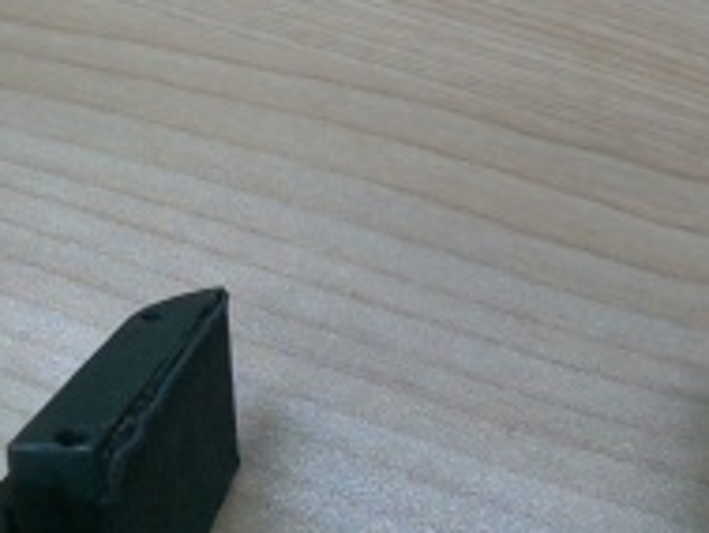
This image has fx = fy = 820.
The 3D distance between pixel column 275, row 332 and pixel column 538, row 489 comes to 42 millimetres.
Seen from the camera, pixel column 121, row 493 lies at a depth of 65 millimetres.
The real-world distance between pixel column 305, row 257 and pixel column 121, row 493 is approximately 61 millimetres.
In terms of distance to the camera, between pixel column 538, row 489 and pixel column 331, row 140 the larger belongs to pixel column 331, row 140.
